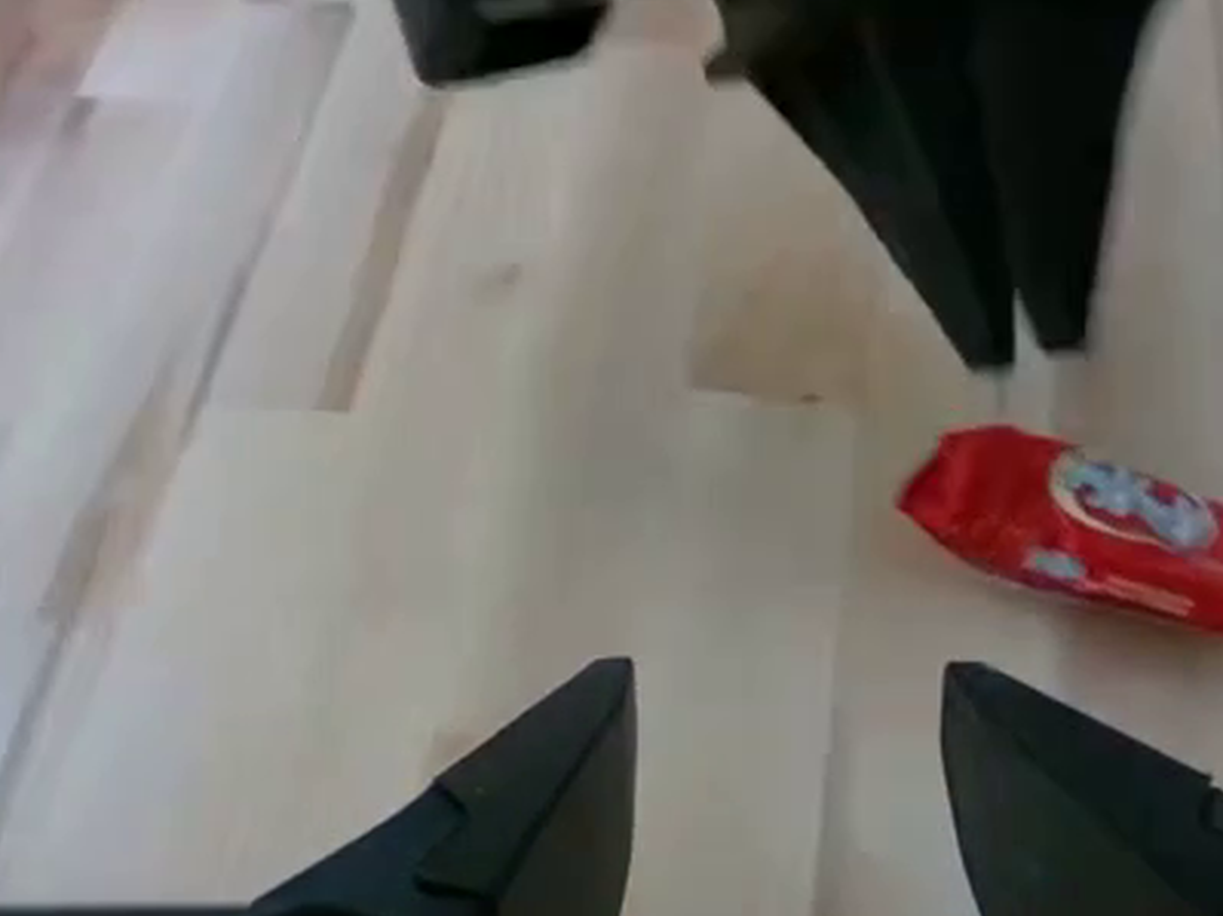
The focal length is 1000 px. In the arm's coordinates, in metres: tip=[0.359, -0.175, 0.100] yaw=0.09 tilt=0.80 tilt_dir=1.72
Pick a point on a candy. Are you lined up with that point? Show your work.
Candy: at (1120, 534)
Spot straight below the gripper: (787, 847)
Gap right in the picture ~ 0.070 m
Gap up in the picture ~ 0.057 m
Picture right, in the arm's axes = (cos(yaw), sin(yaw)) = (cos(0.09), sin(0.09)) = (0.996, 0.090)
Picture up, in the arm's axes = (-sin(yaw), cos(yaw)) = (-0.090, 0.996)
Move = gap right * picture right + gap up * picture up = 0.070 * (0.996, 0.090) + 0.057 * (-0.090, 0.996) = (0.065, 0.063) m
Target = tip + move = (0.359, -0.175) + (0.065, 0.063) = (0.424, -0.112) m
Length of the move = sqrt(0.065**2 + 0.063**2) = 0.091 m
Lined up (within 0.02 m)? 0.091 >= 0.02, so no
